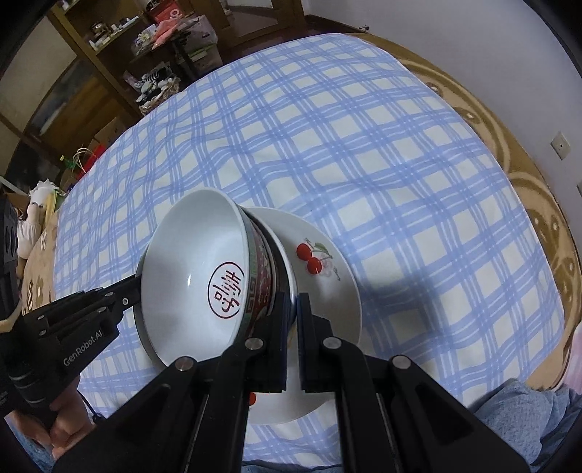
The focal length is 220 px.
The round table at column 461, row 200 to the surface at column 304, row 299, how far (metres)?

0.191 m

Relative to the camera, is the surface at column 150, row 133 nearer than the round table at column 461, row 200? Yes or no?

no

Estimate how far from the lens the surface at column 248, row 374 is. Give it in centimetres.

6.7 cm

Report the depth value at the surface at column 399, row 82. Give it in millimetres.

243 mm

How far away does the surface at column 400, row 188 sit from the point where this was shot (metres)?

0.194 m

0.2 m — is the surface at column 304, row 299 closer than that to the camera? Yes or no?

yes

